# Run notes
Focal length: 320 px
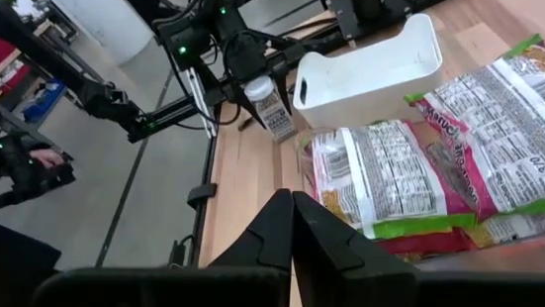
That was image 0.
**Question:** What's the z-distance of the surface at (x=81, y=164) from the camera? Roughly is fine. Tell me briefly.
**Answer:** Close to 3.09 metres.

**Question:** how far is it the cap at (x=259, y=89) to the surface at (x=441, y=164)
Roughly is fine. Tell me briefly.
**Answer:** roughly 0.28 metres

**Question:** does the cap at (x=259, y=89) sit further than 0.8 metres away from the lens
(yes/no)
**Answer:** no

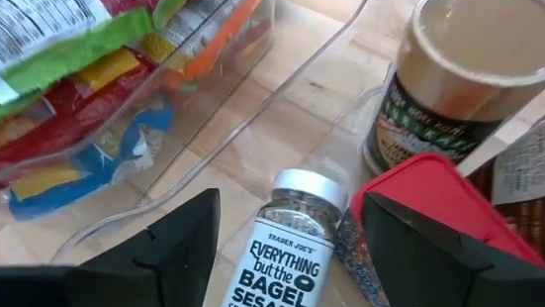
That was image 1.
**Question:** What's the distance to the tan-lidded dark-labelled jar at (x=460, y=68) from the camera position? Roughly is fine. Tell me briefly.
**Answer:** About 0.12 metres.

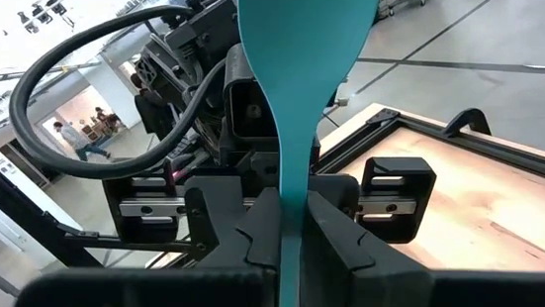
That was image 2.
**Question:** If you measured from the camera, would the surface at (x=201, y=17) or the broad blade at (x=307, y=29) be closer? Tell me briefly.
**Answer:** Should be the broad blade at (x=307, y=29).

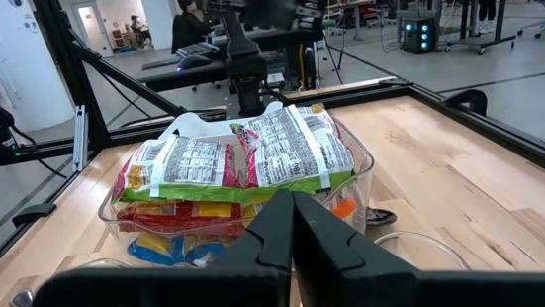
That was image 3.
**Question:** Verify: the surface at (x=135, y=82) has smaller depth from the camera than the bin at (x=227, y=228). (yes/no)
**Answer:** no

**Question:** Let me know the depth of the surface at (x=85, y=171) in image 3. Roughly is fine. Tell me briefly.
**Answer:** Its depth is about 0.63 metres.

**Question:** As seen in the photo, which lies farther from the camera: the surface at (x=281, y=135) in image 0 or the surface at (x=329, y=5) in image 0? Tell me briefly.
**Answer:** My answer is the surface at (x=329, y=5) in image 0.

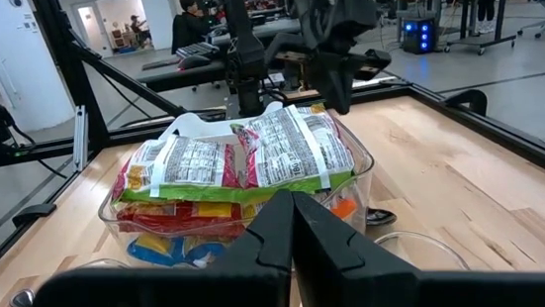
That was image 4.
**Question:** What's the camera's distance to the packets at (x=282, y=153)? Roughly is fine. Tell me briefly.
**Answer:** I'd estimate 0.30 metres.

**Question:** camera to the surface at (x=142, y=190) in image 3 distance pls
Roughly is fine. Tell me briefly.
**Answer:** Approximately 0.28 metres.

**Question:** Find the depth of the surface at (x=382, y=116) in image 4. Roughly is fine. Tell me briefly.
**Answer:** Maybe 0.67 metres.

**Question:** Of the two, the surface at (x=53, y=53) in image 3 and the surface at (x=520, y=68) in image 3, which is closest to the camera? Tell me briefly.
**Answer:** the surface at (x=53, y=53) in image 3

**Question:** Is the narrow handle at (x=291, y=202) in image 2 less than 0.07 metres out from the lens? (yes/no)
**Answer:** no

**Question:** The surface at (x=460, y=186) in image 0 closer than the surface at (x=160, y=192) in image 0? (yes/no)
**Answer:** yes

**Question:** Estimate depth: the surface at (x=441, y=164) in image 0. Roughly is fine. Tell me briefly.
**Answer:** Depth: 0.27 metres.

